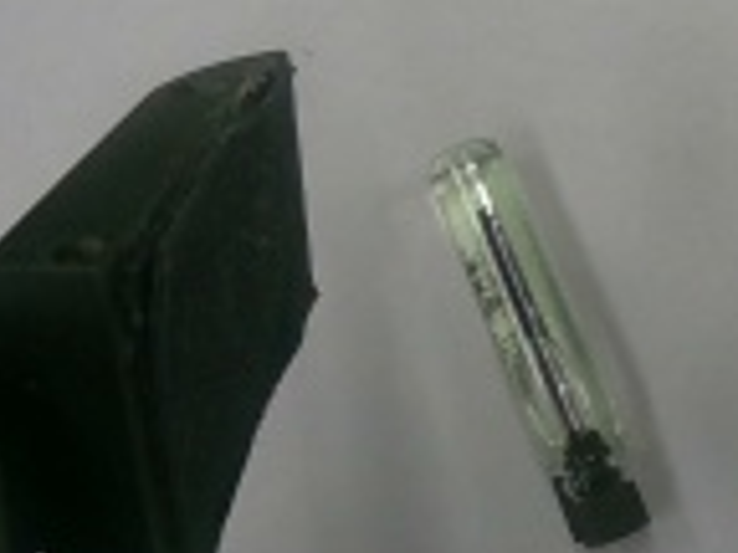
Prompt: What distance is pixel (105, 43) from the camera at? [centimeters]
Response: 18.7

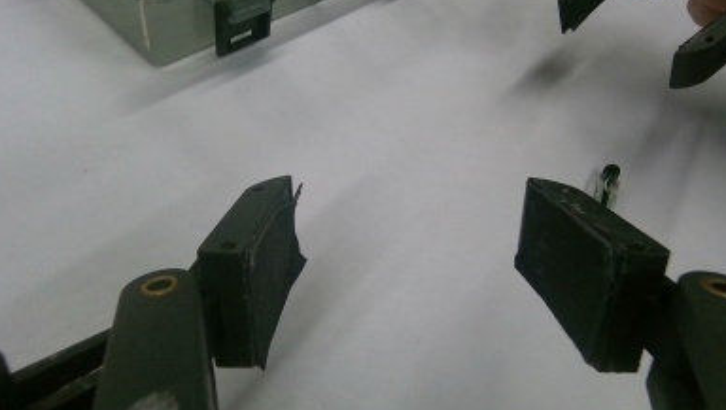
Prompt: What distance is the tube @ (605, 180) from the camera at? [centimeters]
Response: 20.7

